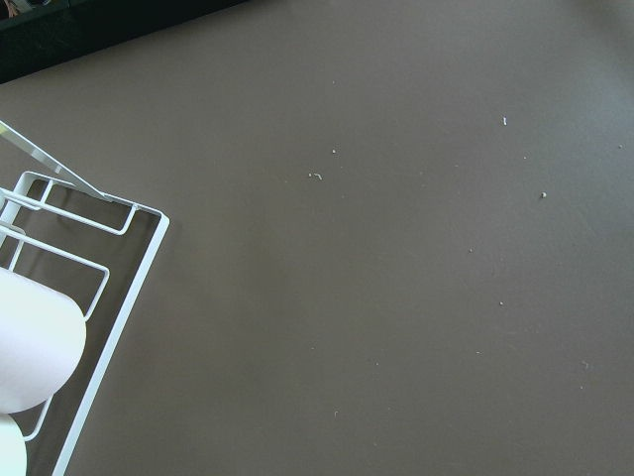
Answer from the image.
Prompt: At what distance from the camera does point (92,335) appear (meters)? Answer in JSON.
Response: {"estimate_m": 0.355}

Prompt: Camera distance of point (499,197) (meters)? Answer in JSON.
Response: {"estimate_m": 0.371}

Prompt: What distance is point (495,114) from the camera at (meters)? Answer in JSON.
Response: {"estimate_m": 0.391}

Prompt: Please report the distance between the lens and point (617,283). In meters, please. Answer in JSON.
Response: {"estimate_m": 0.349}

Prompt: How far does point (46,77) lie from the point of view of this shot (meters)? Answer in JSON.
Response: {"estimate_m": 0.422}

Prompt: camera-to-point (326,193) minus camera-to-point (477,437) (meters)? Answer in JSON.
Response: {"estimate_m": 0.054}

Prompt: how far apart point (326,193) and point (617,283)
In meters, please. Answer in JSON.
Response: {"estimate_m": 0.234}

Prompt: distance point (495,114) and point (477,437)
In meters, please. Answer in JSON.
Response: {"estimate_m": 0.258}

